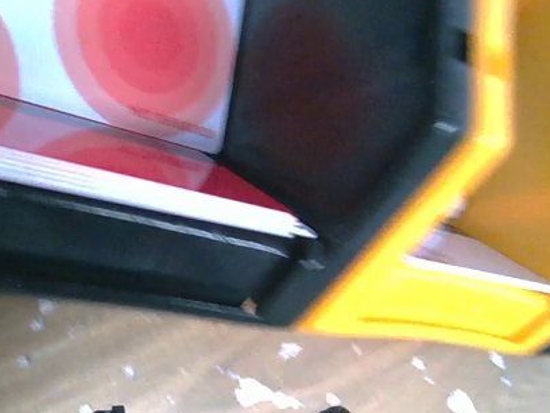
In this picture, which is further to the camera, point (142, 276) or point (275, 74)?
point (275, 74)

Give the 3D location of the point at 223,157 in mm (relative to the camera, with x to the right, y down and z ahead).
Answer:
(-15, -14, 152)

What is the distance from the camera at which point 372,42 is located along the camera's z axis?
12.0 cm

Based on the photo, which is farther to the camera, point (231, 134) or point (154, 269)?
point (231, 134)

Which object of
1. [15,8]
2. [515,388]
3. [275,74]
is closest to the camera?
[15,8]

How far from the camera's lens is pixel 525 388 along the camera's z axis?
0.871 feet

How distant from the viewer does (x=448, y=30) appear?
110 mm

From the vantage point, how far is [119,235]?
0.308 feet

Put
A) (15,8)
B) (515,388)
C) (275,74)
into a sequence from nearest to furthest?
1. (15,8)
2. (275,74)
3. (515,388)

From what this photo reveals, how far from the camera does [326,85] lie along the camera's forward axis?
12.8 cm

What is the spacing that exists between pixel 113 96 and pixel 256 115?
0.125ft

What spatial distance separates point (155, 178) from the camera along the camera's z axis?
0.097 metres

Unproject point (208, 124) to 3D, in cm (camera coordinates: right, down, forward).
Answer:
(-1.9, -2.3, 15.2)

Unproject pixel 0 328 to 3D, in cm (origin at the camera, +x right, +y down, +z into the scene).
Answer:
(-6.5, 2.9, 11.7)

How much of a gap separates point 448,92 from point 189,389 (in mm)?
102

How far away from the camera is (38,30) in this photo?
126 mm

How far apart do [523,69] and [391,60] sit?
135mm

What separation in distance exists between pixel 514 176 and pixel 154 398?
162 millimetres

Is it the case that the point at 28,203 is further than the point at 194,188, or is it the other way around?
the point at 194,188

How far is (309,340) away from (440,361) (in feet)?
0.246

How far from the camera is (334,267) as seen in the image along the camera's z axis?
4.76 inches

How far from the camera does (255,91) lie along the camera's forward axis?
0.489 feet
